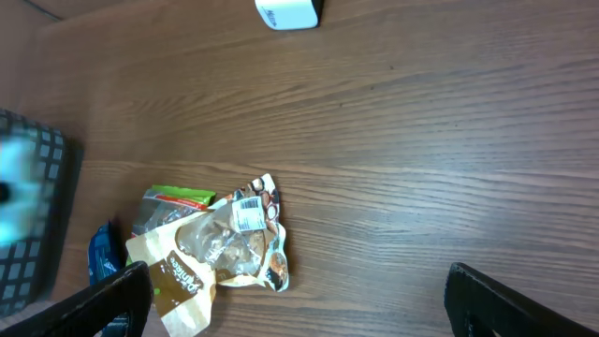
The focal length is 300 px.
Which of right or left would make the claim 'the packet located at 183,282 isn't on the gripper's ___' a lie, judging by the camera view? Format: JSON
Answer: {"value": "left"}
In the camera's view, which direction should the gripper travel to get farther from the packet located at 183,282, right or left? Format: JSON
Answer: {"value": "right"}
